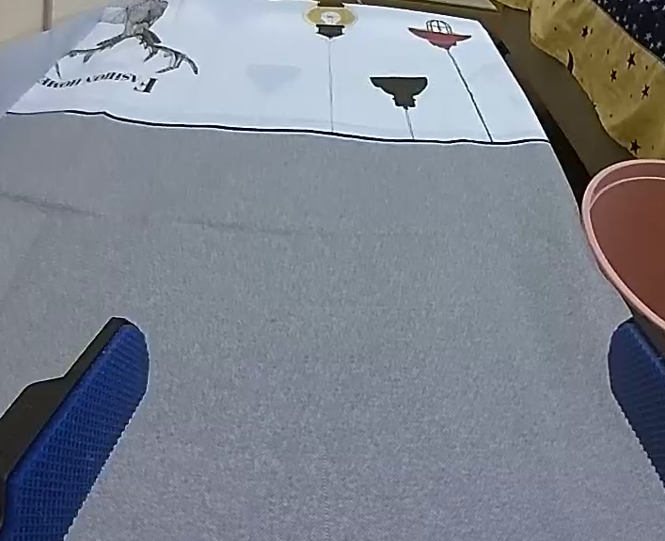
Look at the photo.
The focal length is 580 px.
How far off is the grey table seen at [287, 317] from whoever took this picture? Round it. Answer in a sentence.
Answer: The distance from the camera to the grey table seen at [287, 317] is 0.31 metres.
Am I right that pixel [506, 178] is closer to the camera than pixel [163, 378], or not? True or false?
Answer: false
What distance is there between pixel [163, 378] and pixel [506, 178]? Round it. Answer in a sentence.
Answer: The actual distance between pixel [163, 378] and pixel [506, 178] is close to 0.29 metres.
Is the separation between pixel [649, 215] and the camera under 0.99 metres? True or false?
Answer: true
Tell me how far it is between pixel [387, 162] and the grey table seen at [287, 317]. Round it. Answer in a sentence.
Answer: The actual distance between pixel [387, 162] and the grey table seen at [287, 317] is close to 0.18 metres.
What distance is pixel [387, 162] from the camera at? Round it. Tell me briefly.
Answer: Pixel [387, 162] sits 0.43 metres from the camera.
